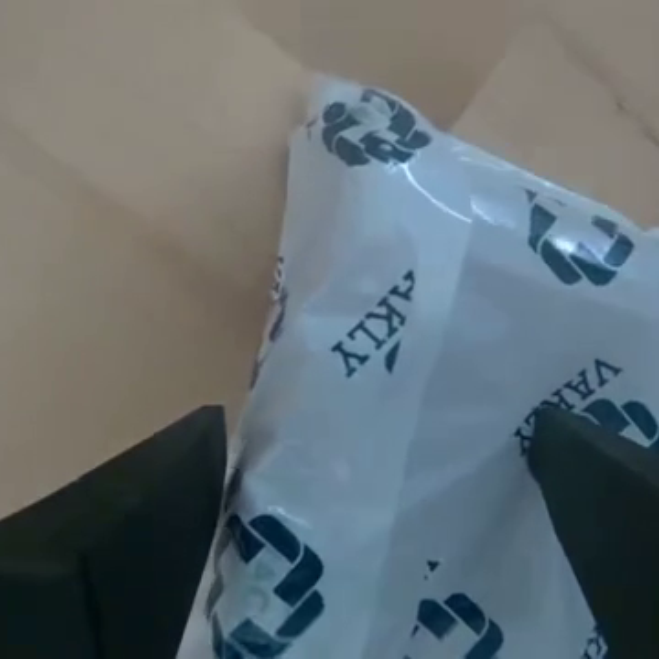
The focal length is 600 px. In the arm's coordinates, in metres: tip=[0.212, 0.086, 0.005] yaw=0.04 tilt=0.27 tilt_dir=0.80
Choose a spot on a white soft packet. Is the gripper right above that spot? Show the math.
White soft packet: at (513, 367)
Going straight down, the gripper lands at: (386, 431)
Offset right in the picture ≈ 0.017 m
Offset up in the picture ≈ 0.014 m
Picture right, in the arm's axes = (cos(yaw), sin(yaw)) = (cos(0.04), sin(0.04)) = (0.999, 0.040)
Picture up, in the arm's axes = (-sin(yaw), cos(yaw)) = (-0.040, 0.999)
Move = offset right · picture right + offset up · picture up = 0.017 · (0.999, 0.040) + 0.014 · (-0.040, 0.999) = (0.016, 0.015) m
Goal = tip + move = (0.212, 0.086) + (0.016, 0.015) = (0.228, 0.101) m
Length of the move = √(0.016² + 0.015²) = 0.022 m
Lined up (within 0.02 m)? 0.022 ≥ 0.02, so no
